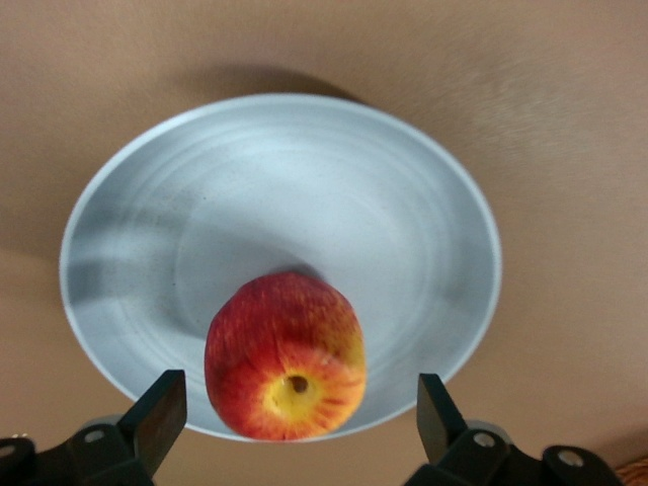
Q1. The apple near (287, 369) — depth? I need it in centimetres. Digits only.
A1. 15

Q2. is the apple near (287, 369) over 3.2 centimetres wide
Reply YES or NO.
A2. YES.

